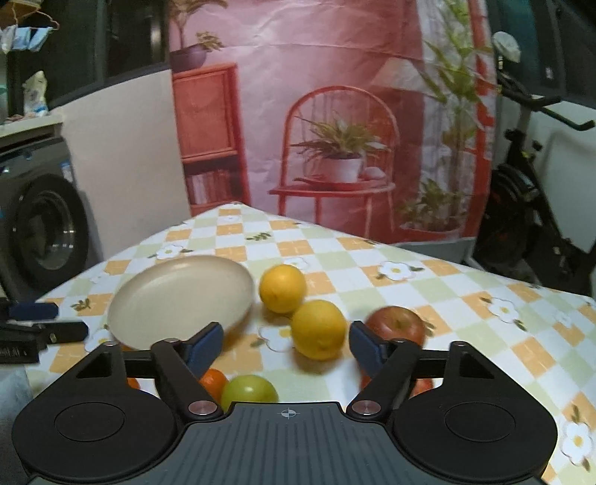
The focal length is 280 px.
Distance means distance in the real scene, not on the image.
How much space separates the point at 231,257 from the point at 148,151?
35.75 inches

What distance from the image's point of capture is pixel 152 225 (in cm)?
120.9

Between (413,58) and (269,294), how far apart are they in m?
0.96

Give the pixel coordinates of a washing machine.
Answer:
(45, 228)

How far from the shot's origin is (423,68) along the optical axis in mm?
725

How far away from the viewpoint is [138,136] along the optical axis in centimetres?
100.3

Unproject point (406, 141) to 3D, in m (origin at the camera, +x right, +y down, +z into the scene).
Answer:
(0.438, -0.427, 0.869)

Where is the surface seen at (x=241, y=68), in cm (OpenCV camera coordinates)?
(-13.2, -58.3, 69.5)

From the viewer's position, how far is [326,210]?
97.0 centimetres

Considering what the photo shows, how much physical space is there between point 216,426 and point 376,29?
1.05 m

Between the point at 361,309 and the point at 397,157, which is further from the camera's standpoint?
the point at 397,157

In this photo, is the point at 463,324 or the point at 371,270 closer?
the point at 463,324

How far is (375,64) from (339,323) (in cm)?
88.4

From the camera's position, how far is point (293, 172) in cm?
89.2

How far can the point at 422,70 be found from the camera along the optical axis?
72.8cm

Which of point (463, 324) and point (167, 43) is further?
point (167, 43)

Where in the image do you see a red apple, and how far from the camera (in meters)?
(397,323), 0.228 meters

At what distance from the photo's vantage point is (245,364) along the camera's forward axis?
0.27 m

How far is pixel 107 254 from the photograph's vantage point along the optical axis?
126.2 centimetres
